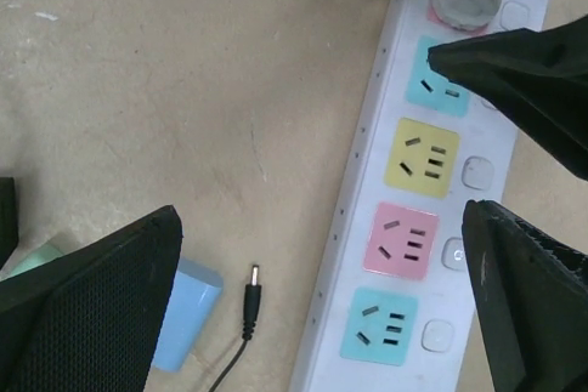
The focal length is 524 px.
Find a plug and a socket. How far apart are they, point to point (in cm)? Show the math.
Plug: at (467, 10), depth ≈ 25.1 cm
Socket: at (427, 157), depth ≈ 25.8 cm
Offset in the image plane ≈ 7.4 cm
Depth offset = 25.8 - 25.1 = 0.7 cm
Total distance = sqrt(offset in the image plane^2 + depth offset^2) = sqrt(7.4^2 + 0.7^2) = 7.4 cm
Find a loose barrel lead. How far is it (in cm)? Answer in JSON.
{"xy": [250, 287], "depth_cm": 26.0}
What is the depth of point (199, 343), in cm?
25.7
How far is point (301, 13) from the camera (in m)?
0.27
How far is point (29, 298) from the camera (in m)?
0.08
